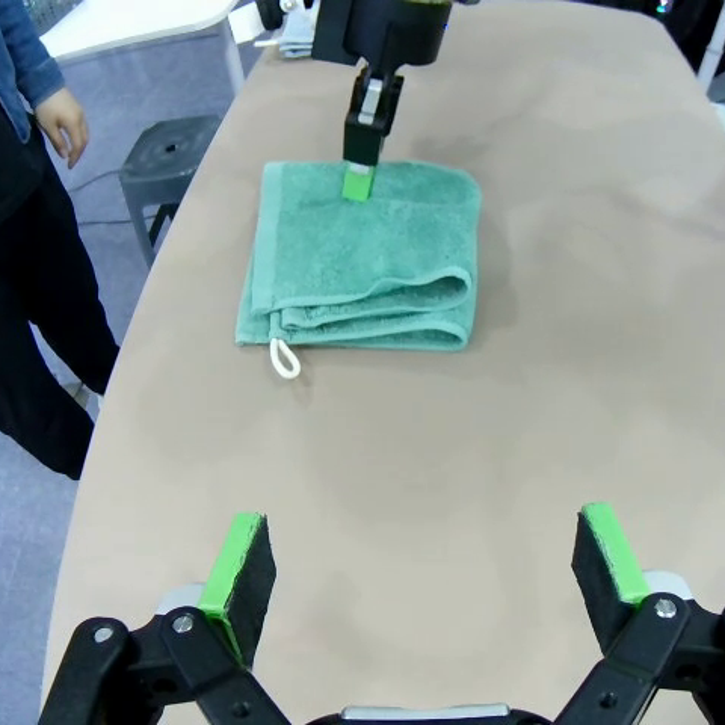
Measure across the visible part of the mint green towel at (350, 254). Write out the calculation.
True size ≈ 18.0 cm
Opposite edges: (254, 251), (476, 258)
Size in the image = √((476 − 254)² + (258 − 251)²) = 222 px
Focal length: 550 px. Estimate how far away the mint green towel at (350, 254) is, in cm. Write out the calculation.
Distance from the camera = focal length × true size ÷ size in the image = 550 × 18.0 ÷ 222 = 44.6 cm
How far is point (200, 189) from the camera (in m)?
0.490
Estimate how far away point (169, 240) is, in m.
0.457
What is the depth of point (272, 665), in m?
0.289
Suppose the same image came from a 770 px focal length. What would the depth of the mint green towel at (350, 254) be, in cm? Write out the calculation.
Distance from the camera = focal length × true size ÷ size in the image = 770 × 18.0 ÷ 222 = 62.4 cm
